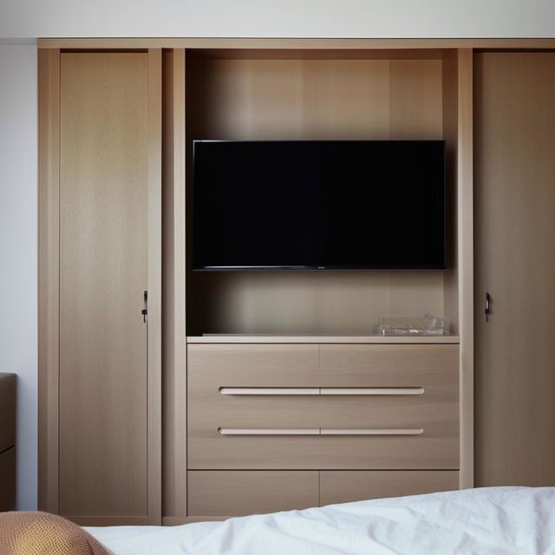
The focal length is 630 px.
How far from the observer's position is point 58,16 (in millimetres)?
2846

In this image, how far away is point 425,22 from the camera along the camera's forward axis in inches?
113

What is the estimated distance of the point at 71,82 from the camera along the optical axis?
2.87 metres

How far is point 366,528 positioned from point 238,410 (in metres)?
1.57

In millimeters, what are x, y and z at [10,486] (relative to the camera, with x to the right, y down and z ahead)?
(-1251, 978, 2963)

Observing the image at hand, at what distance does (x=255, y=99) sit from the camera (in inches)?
126

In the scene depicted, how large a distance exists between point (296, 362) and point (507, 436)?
3.35ft

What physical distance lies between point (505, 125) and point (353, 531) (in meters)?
2.20

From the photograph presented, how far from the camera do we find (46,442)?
283 cm

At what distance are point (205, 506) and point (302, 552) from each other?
1.75 meters

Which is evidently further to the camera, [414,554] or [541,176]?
[541,176]

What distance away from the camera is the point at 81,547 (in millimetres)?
967

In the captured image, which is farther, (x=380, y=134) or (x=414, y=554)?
(x=380, y=134)

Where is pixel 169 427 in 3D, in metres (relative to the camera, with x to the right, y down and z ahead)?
(-0.49, 0.68, 2.87)

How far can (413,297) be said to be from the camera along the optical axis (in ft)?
10.6

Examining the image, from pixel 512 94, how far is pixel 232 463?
82.8 inches

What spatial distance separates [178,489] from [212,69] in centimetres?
204

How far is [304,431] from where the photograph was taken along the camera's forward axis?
9.23 ft

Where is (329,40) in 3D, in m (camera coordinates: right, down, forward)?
(0.24, -1.08, 2.87)

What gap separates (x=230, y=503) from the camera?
9.27 ft
